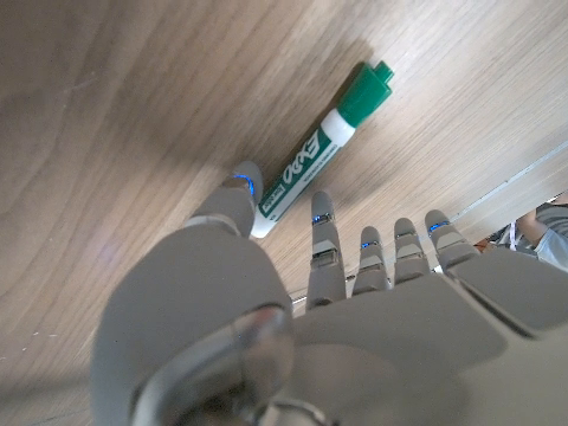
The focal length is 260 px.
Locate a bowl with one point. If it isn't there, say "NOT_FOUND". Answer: NOT_FOUND
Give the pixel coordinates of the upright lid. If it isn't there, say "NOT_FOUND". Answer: NOT_FOUND
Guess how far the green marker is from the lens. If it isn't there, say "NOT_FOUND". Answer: Approx. 14.3 centimetres
